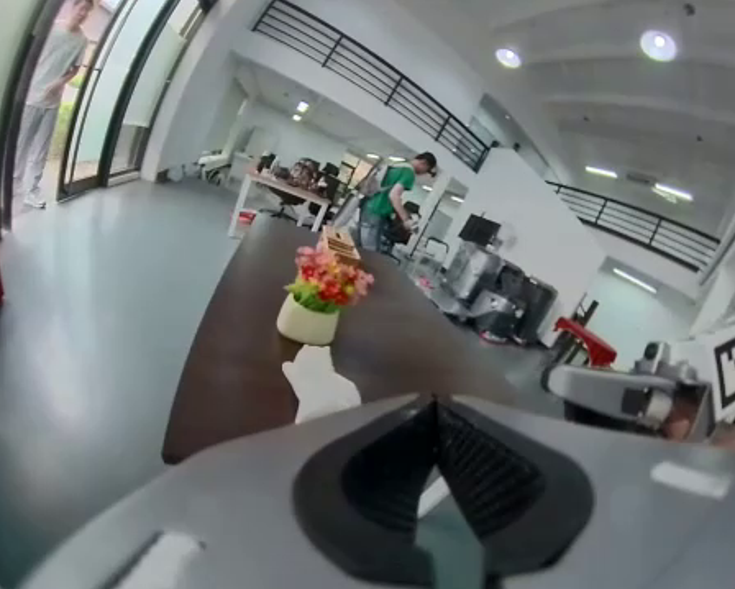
[request] How far away does the spot at pixel <517, 210> sit from the point where this was shot? Reply in plain English.
[reply] Its depth is about 4.16 m.
[request] How far away does the spot at pixel <470, 115> sit from the point where this was shot? Reply in plain English.
[reply] Its depth is about 4.66 m.
[request] How far away does the spot at pixel <451, 169> sit from the point where this was shot? Reply in plain English.
[reply] Its depth is about 5.13 m.
[request] How far away does the spot at pixel <263, 168> sit from the point where this was shot? Reply in plain English.
[reply] Its depth is about 2.29 m.
[request] How far away does the spot at pixel <466, 71> sit from the point where this was shot? Reply in plain English.
[reply] Its depth is about 4.02 m.
